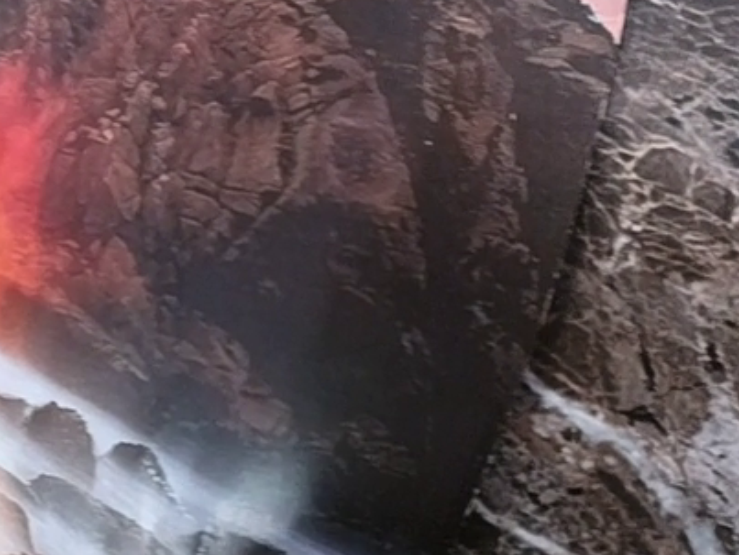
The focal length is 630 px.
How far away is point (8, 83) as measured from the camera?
13.9cm

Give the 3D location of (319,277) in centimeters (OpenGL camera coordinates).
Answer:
(-0.8, 0.0, -10.6)

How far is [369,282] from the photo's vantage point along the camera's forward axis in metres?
0.103

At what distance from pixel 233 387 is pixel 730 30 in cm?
10.9

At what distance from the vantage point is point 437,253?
10.1 centimetres

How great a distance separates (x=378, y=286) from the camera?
0.337ft

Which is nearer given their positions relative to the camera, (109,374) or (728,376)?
(728,376)

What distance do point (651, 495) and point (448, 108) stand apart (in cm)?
7.1

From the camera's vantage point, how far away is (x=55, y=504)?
0.390 ft

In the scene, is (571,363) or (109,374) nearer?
(571,363)

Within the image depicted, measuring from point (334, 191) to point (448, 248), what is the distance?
2.2 centimetres

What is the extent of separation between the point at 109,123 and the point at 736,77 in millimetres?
123

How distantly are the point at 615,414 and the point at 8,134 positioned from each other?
0.482 ft

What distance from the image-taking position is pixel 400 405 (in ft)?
0.328

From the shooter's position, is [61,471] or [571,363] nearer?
[571,363]

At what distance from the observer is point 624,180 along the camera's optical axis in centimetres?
9.7

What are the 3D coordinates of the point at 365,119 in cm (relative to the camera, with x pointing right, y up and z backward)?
(0.0, 2.7, -10.7)

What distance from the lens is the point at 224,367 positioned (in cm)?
10.9

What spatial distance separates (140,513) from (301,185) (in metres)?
0.071

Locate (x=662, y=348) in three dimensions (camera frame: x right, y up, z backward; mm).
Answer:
(47, -10, -92)

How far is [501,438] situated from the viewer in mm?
98
